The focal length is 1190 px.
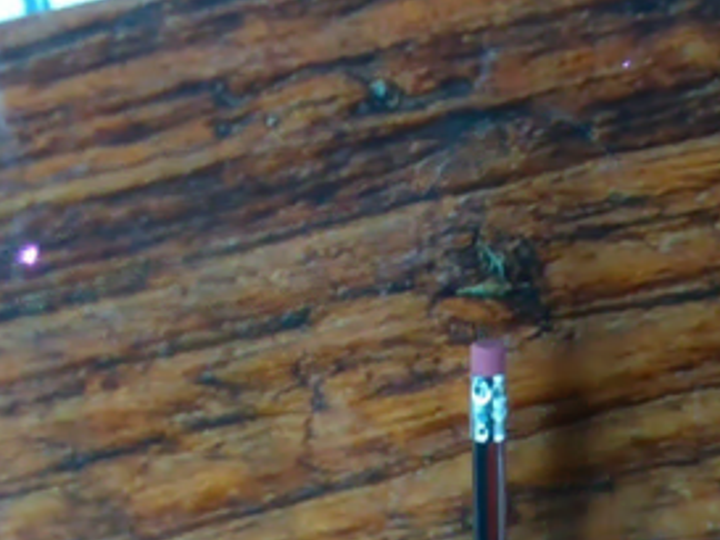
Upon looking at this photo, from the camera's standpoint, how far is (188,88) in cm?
25.6

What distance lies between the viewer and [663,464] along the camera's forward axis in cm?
25.6

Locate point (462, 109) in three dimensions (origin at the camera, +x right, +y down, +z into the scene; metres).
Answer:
(0.022, -0.034, 0.249)

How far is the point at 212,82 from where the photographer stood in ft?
0.837

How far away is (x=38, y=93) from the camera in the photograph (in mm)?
261

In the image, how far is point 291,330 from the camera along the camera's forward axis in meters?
0.262

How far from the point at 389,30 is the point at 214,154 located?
0.149 feet

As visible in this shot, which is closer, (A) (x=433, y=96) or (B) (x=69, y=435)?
(A) (x=433, y=96)

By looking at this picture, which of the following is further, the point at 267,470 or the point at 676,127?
the point at 267,470

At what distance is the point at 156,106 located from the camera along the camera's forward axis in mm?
258

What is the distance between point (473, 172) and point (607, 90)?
33mm

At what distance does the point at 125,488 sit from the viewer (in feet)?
0.895

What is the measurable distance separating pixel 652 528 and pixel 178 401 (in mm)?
108

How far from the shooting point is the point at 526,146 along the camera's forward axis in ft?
0.817

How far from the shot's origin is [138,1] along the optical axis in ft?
0.836

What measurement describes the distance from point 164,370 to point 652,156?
0.378 ft

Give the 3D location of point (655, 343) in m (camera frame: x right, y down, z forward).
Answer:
(0.064, 0.016, 0.252)

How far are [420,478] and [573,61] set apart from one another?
0.317 ft

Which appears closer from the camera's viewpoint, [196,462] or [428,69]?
[428,69]

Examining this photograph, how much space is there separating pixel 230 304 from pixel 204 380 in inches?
0.71

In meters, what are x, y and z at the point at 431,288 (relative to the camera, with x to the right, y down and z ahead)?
(0.015, 0.004, 0.257)
